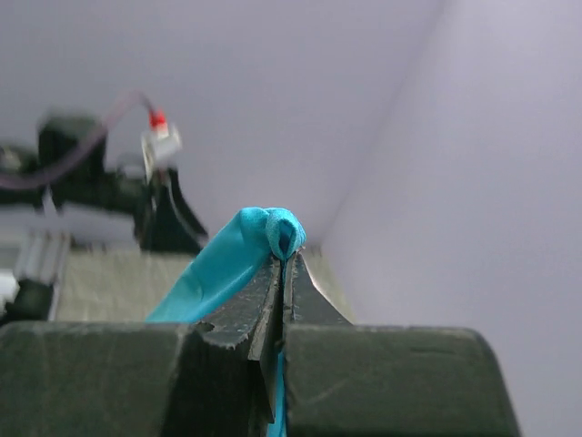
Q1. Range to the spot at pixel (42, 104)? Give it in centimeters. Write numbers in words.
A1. Sixty-six centimetres

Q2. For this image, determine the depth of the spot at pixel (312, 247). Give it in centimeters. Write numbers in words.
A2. One hundred eighteen centimetres

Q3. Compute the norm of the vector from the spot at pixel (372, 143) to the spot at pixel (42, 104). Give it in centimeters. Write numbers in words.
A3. Seventy-five centimetres

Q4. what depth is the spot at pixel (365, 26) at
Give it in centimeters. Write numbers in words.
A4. Seventy-six centimetres

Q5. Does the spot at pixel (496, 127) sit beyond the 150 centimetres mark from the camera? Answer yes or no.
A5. No

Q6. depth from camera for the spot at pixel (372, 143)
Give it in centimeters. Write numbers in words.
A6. Ninety-eight centimetres

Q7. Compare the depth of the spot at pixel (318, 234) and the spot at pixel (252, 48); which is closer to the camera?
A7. The spot at pixel (252, 48)

